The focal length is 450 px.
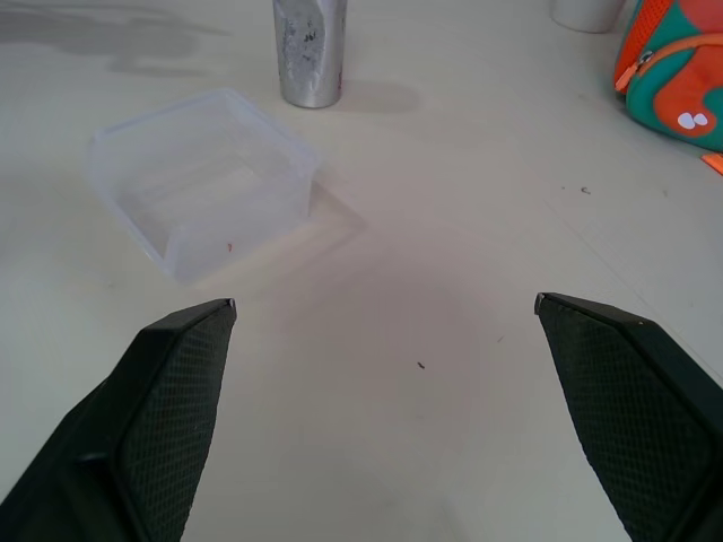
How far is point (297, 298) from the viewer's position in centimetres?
25.9

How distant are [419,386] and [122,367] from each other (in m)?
0.153

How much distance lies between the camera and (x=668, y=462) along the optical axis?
6.2 cm

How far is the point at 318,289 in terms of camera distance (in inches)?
10.41

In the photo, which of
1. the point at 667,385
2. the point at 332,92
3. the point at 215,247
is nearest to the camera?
the point at 667,385

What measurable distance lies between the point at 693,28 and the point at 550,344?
1.374 feet

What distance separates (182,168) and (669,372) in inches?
12.61

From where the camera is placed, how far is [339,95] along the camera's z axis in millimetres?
396

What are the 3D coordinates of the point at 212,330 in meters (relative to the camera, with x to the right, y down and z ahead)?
(-0.028, 0.012, 0.088)

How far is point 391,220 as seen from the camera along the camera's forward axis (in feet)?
1.006

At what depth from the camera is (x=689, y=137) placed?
1.282 ft

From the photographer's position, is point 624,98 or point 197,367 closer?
point 197,367

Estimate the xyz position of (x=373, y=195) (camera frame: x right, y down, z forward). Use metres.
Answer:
(0.012, -0.053, 0.321)

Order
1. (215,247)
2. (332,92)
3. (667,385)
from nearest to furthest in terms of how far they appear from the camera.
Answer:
(667,385)
(215,247)
(332,92)

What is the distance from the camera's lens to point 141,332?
75 millimetres

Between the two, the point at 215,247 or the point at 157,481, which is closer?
the point at 157,481

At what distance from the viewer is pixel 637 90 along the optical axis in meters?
0.401

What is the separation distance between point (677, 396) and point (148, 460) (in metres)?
0.074

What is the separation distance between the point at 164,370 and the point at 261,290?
0.642 ft

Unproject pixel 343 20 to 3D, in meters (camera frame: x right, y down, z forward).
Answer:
(-0.010, -0.194, 0.347)

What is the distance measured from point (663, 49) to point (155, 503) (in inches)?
19.15

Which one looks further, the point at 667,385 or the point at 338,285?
the point at 338,285

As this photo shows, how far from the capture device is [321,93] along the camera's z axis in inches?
14.72
